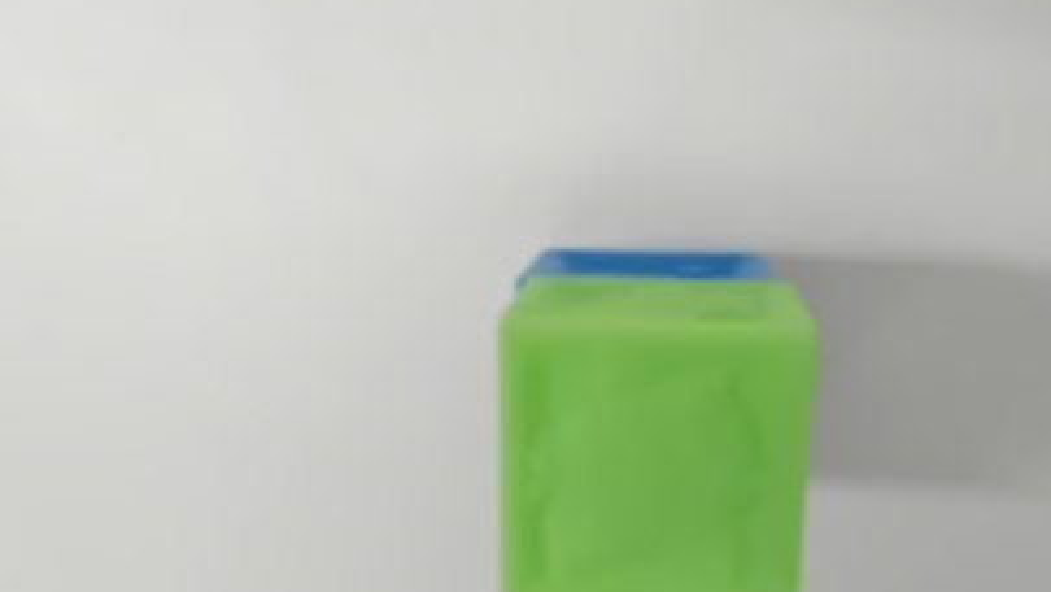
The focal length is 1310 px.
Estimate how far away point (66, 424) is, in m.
0.335
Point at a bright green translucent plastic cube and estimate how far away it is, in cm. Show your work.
Position in the image: (657, 395)
Edges: (504, 447), (808, 453)
Size in the image = sqrt((808 - 504)^2 + (453 - 447)^2) = 304 px
Physical size ≈ 5.2 cm
Distance from the camera = focal length * physical size / size in the image = 1310 * 5.2 / 304 = 22.4 cm
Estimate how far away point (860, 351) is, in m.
0.328
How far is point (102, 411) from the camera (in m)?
0.334
